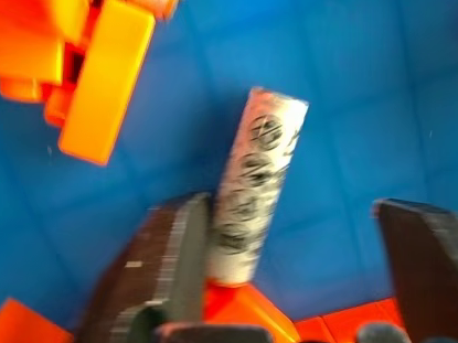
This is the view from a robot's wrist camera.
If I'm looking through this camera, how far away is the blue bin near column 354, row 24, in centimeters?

10.7 cm

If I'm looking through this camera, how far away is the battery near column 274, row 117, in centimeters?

9.6 cm

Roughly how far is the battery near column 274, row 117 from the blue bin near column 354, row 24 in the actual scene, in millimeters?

34 mm

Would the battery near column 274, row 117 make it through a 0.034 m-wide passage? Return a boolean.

true

